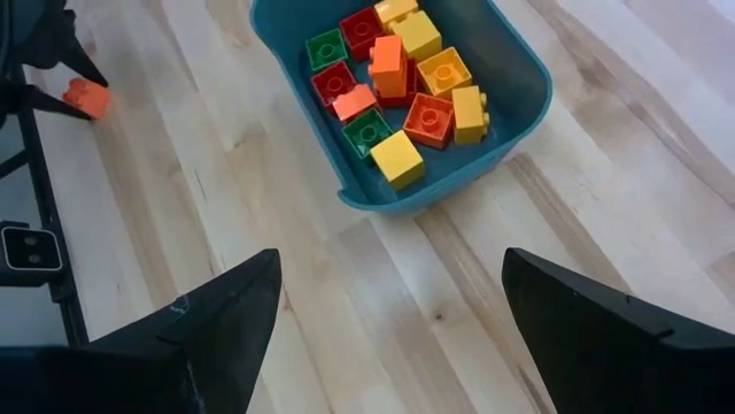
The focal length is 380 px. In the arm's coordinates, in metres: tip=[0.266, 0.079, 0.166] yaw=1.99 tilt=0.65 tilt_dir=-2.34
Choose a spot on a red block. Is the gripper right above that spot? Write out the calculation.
Red block: at (430, 120)
Spot straight below the gripper: (445, 285)
Gap right in the picture ≈ -0.005 m
Gap up in the picture ≈ 0.127 m
Picture right, in the arm's axes = (cos(yaw), sin(yaw)) = (cos(1.99), sin(1.99)) = (-0.407, 0.913)
Picture up, in the arm's axes = (-sin(yaw), cos(yaw)) = (-0.913, -0.407)
Move = gap right × picture right + gap up × picture up = -0.005 × (-0.407, 0.913) + 0.127 × (-0.913, -0.407) = (-0.114, -0.056) m
New position = tip + move = (0.266, 0.079) + (-0.114, -0.056) = (0.152, 0.023) m
Length of the move = √((-0.114)² + (-0.056)²) = 0.127 m
Lined up (within 0.02 m)? 0.127 ≥ 0.02, so no
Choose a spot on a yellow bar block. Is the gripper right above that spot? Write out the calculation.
Yellow bar block: at (396, 155)
Spot straight below the gripper: (445, 285)
Gap right in the picture ≈ -0.028 m
Gap up in the picture ≈ 0.092 m
Picture right, in the arm's axes = (cos(yaw), sin(yaw)) = (cos(1.99), sin(1.99)) = (-0.407, 0.913)
Picture up, in the arm's axes = (-sin(yaw), cos(yaw)) = (-0.913, -0.407)
Move = gap right × picture right + gap up × picture up = -0.028 × (-0.407, 0.913) + 0.092 × (-0.913, -0.407) = (-0.073, -0.063) m
New position = tip + move = (0.266, 0.079) + (-0.073, -0.063) = (0.193, 0.016) m
Length of the move = √((-0.073)² + (-0.063)²) = 0.096 m
Lined up (within 0.02 m)? 0.096 ≥ 0.02, so no
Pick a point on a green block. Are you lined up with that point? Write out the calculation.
Green block: at (325, 46)
Spot straight below the gripper: (445, 285)
Gap right in the picture ≈ -0.088 m
Gap up in the picture ≈ 0.198 m
Picture right, in the arm's axes = (cos(yaw), sin(yaw)) = (cos(1.99), sin(1.99)) = (-0.407, 0.913)
Picture up, in the arm's axes = (-sin(yaw), cos(yaw)) = (-0.913, -0.407)
Move = gap right × picture right + gap up × picture up = -0.088 × (-0.407, 0.913) + 0.198 × (-0.913, -0.407) = (-0.145, -0.161) m
New position = tip + move = (0.266, 0.079) + (-0.145, -0.161) = (0.121, -0.082) m
Length of the move = √((-0.145)² + (-0.161)²) = 0.217 m
Lined up (within 0.02 m)? 0.217 ≥ 0.02, so no
